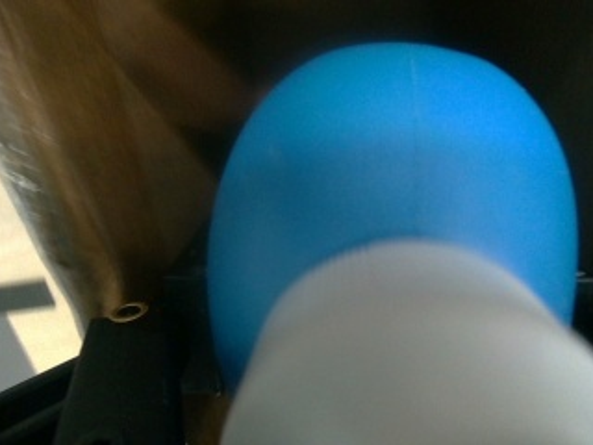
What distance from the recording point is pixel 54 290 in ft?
0.935

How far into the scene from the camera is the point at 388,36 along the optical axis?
18.5 cm

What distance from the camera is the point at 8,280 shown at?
28.6 cm

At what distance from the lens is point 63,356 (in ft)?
1.002

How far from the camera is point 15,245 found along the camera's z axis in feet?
0.903

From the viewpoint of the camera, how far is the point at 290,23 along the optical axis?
186 millimetres

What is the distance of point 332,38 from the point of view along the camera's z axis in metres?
0.187

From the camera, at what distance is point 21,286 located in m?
0.286

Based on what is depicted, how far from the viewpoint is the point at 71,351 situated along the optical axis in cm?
30.3
